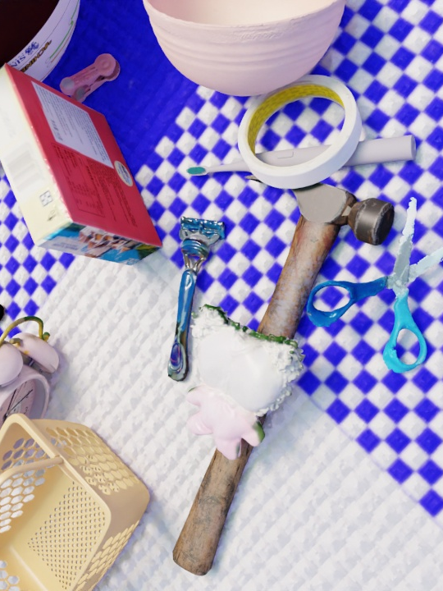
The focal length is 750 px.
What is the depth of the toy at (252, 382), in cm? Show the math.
Edge pixels: (228, 317), (228, 459)
Physical size: about 10.8 cm
Size in the image = 459 - 317 = 142 px
Depth = focal length * physical size / size in the image = 750 * 10.8 / 142 = 57.0 cm
